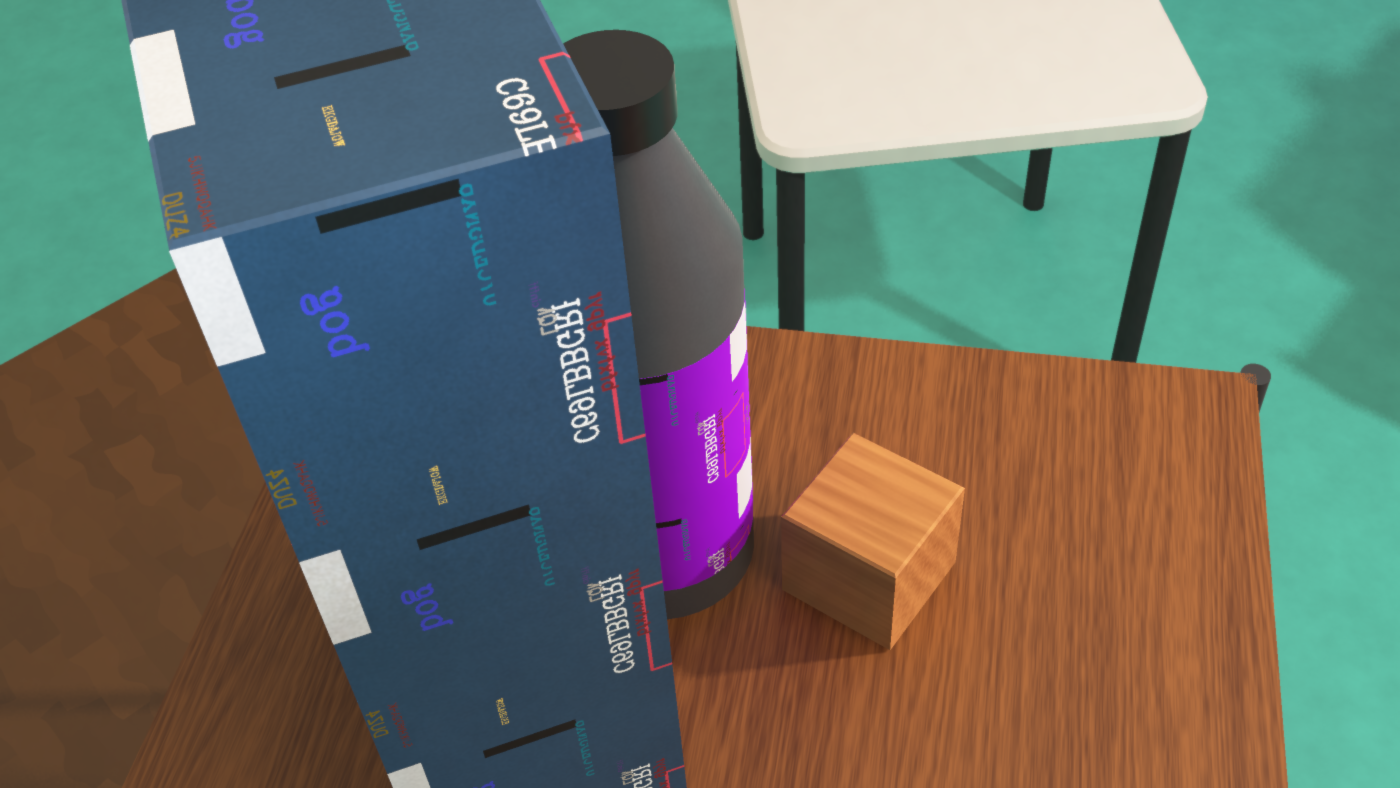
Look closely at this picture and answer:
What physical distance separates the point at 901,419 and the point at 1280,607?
1.264m

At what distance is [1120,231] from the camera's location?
2025 millimetres

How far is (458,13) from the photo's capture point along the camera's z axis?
8.35 inches

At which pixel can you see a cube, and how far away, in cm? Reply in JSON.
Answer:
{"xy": [870, 539], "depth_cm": 43.0}

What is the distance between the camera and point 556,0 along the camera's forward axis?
244.7cm

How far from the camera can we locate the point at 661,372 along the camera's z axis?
1.249ft

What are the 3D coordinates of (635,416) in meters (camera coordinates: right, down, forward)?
(-0.010, 0.003, 0.234)

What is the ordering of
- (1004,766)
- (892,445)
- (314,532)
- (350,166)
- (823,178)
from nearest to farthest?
(350,166) < (314,532) < (1004,766) < (892,445) < (823,178)

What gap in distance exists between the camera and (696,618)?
46.1 cm

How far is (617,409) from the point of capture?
232 millimetres

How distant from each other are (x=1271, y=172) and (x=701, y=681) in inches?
73.11

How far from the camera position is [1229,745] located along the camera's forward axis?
42.4 cm

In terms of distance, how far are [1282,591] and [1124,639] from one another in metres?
1.299

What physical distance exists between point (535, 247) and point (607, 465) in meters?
0.048

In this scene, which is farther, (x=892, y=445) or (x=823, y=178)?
(x=823, y=178)

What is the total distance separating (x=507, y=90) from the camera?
0.656ft

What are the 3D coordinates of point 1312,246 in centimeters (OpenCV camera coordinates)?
(79.4, -19.1, 198.8)

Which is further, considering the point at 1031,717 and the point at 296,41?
the point at 1031,717
